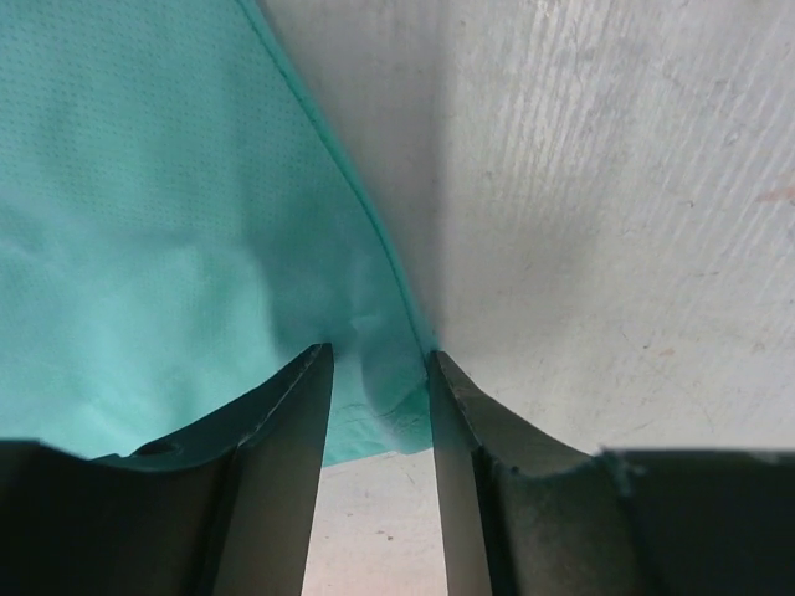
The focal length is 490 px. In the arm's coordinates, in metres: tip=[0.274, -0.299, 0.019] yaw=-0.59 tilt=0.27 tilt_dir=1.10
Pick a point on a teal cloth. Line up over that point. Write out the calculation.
Teal cloth: pixel (191, 235)
Where the gripper would land: (378, 359)
Offset right in the picture ≈ -0.047 m
Offset up in the picture ≈ 0.042 m
Picture right, in the arm's axes = (cos(yaw), sin(yaw)) = (cos(-0.59), sin(-0.59)) = (0.831, -0.556)
Picture up, in the arm's axes = (-sin(yaw), cos(yaw)) = (0.556, 0.831)
Move = offset right * picture right + offset up * picture up = -0.047 * (0.831, -0.556) + 0.042 * (0.556, 0.831) = (-0.016, 0.061) m
Goal = tip + move = (0.274, -0.299) + (-0.016, 0.061) = (0.258, -0.238) m
Distance to move = sqrt((-0.016)^2 + 0.061^2) = 0.063 m
Lined up before the move (within 0.02 m)? 0.063 >= 0.02, so no
